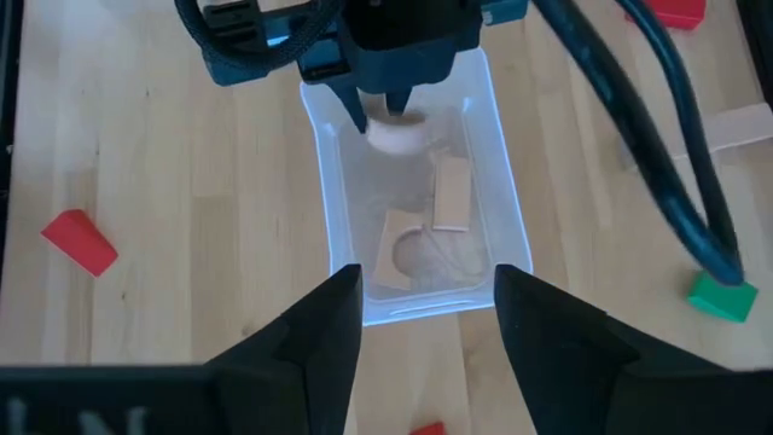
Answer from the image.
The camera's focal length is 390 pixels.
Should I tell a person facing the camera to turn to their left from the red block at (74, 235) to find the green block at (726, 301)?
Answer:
yes
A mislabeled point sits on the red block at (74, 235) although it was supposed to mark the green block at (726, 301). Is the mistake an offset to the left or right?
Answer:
left
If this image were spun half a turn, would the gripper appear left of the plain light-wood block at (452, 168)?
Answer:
no
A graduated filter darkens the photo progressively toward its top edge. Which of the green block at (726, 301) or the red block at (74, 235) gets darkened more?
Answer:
the red block
